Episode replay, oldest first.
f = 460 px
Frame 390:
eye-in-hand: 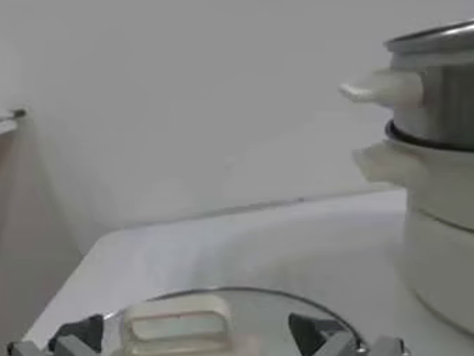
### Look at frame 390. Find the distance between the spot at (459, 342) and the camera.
about 36 cm

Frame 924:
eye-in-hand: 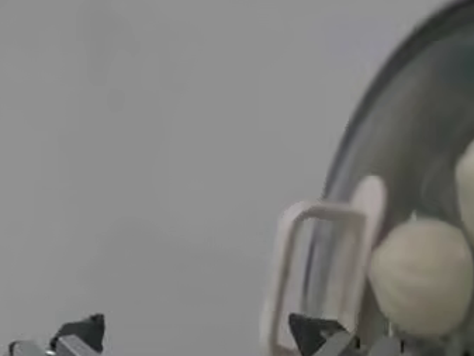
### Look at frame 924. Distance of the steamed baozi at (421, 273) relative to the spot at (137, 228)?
about 34 cm

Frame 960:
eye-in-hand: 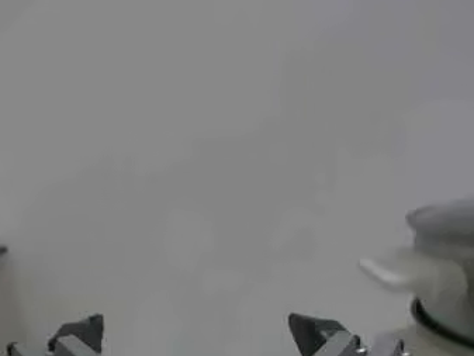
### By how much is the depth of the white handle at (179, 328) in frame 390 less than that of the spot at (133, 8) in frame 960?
32 cm

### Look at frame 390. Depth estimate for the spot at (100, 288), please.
about 53 cm

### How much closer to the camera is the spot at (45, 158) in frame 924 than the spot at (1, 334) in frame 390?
26 cm

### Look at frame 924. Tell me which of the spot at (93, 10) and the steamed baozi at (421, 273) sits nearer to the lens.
the steamed baozi at (421, 273)

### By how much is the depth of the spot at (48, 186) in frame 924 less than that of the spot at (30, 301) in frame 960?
9 cm

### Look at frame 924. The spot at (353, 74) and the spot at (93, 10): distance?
about 31 cm

